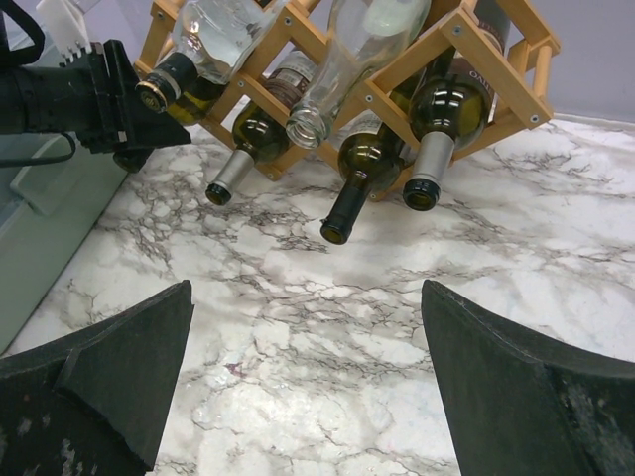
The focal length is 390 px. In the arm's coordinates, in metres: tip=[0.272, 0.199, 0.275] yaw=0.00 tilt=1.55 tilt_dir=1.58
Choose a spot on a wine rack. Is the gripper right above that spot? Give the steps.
Wine rack: at (493, 66)
Going straight down, the gripper lands at: (356, 440)
Gap right in the picture: about 0.141 m
Gap up in the picture: about 0.228 m
Picture right, in the arm's axes = (cos(yaw), sin(yaw)) = (cos(0.00), sin(0.00)) = (1.000, 0.000)
Picture up, in the arm's axes = (-sin(yaw), cos(yaw)) = (0.000, 1.000)
Move = gap right * picture right + gap up * picture up = 0.141 * (1.000, 0.000) + 0.228 * (0.000, 1.000) = (0.141, 0.228) m
Target = tip + move = (0.272, 0.199) + (0.141, 0.228) = (0.413, 0.427) m
Length of the move = sqrt(0.141^2 + 0.228^2) = 0.268 m
Lined up (within 0.02 m)? 0.268 >= 0.02, so no
